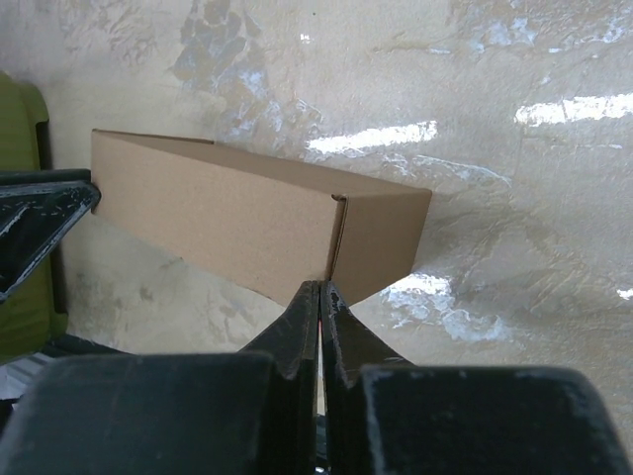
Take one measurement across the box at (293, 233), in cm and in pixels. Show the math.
Physical span ≈ 18.7 cm
Edge pixels: (101, 190), (413, 260)
Span in the image = √((413 − 101)² + (260 − 190)²) = 320 px
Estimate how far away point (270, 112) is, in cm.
26.8
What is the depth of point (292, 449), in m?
0.06
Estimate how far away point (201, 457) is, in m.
0.03
